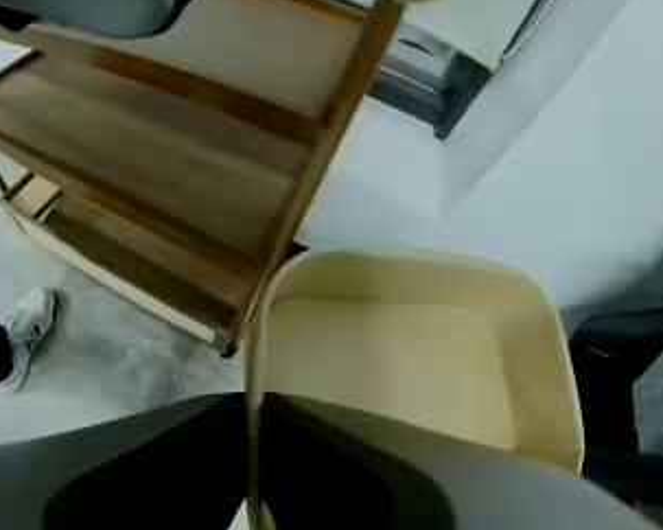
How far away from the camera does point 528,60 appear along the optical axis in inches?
18.59

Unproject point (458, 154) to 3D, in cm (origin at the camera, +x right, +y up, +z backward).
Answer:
(26.9, 22.2, -66.4)

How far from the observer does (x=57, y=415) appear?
0.565m

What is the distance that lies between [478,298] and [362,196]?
0.482 meters

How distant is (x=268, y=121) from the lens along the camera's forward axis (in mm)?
217

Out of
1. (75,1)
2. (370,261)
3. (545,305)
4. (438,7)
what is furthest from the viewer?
(438,7)

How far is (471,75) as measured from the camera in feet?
2.144

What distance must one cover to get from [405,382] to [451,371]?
2.8cm

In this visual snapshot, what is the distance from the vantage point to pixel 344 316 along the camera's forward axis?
0.159 metres

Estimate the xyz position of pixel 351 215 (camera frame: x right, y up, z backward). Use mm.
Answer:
(42, 102, -692)

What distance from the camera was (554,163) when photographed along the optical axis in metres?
0.470

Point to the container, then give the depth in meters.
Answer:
(423,355), 0.169 meters

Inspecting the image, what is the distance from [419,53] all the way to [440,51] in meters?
0.055

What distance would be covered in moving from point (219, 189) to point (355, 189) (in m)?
0.277

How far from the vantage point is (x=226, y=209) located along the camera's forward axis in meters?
0.428

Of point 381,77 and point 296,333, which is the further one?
point 381,77

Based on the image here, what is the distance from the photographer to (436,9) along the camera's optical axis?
18.15 inches

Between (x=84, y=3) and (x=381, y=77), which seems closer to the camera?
(x=84, y=3)
